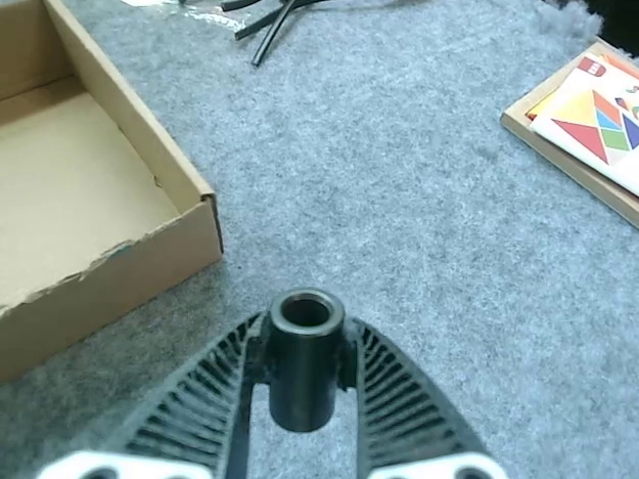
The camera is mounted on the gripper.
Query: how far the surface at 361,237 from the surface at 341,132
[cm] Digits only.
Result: 7.3
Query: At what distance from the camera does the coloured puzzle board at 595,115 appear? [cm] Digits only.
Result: 28.7
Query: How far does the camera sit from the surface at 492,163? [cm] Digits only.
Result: 27.3
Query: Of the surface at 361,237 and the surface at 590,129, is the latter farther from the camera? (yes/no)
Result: yes
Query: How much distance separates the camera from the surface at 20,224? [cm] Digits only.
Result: 21.8
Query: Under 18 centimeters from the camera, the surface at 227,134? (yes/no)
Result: no
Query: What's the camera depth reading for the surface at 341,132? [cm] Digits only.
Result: 27.3
